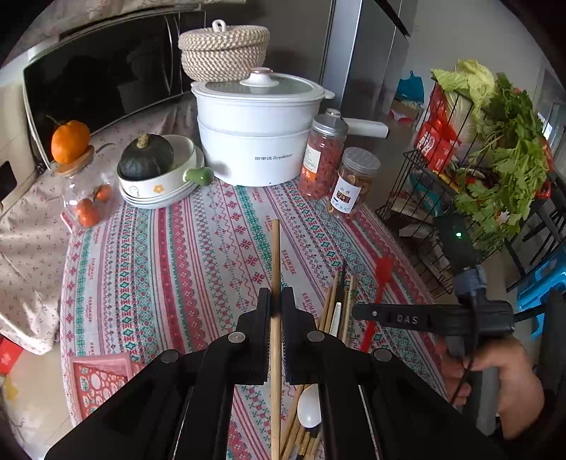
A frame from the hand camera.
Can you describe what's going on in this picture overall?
A table covered with a colourful patterned cloth holds a white pot with a woven basket on top, stacked bowls with a dark squash, lidded jars and a group of cooking utensils. A hand at the right grips a black device, and dark gripper parts reach in from the bottom. Leafy greens sit in a wire rack at the right, near a shiny metal appliance.
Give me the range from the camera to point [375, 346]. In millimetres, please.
It's about 242 mm away.
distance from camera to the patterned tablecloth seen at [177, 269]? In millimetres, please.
289 mm.
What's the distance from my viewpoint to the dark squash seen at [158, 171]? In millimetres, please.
Somewhere near 309 mm.
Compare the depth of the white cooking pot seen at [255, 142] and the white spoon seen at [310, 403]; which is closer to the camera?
The white spoon is in front.
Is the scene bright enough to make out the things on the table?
Yes, it's well lit.
